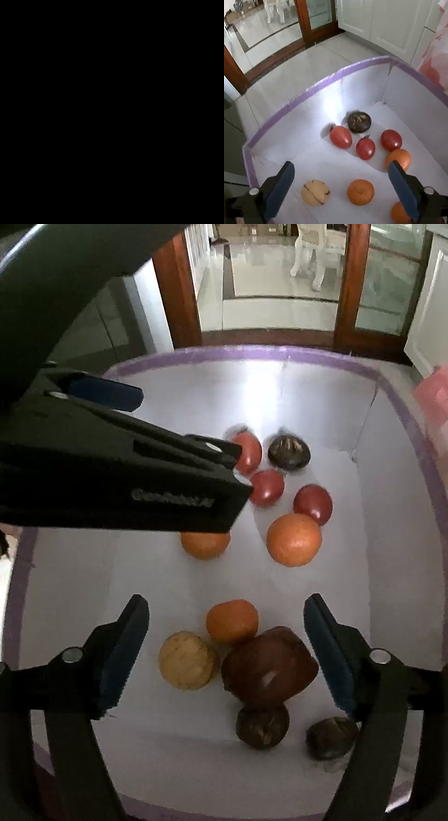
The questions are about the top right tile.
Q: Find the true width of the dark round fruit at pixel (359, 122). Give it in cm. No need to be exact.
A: roughly 4cm
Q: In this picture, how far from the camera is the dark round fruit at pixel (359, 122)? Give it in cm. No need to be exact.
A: The depth is 23cm.
